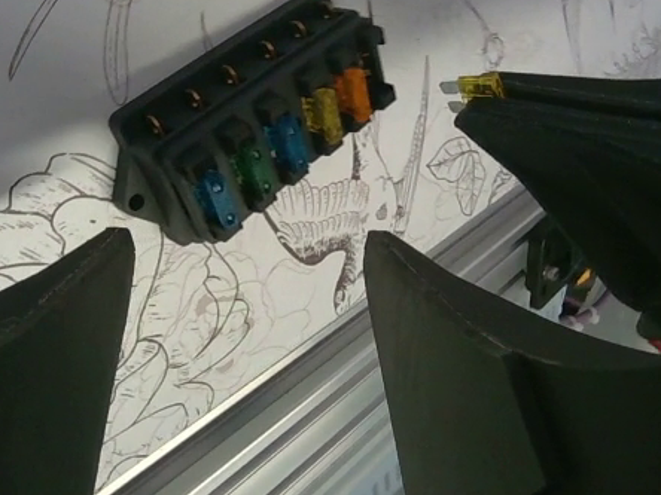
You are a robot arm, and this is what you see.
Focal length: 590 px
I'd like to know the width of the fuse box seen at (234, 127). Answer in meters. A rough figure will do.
I'd say 0.05 m.
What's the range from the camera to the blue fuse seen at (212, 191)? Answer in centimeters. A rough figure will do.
I'd estimate 17 cm.
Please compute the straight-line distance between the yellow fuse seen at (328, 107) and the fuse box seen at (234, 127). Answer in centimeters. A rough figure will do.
It comes to 3 cm.
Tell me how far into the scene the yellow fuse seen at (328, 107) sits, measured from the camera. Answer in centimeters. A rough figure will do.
Roughly 19 cm.
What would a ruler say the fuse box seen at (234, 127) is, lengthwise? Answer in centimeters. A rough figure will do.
About 10 cm.
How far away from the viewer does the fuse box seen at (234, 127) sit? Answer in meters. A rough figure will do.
Maybe 0.17 m.
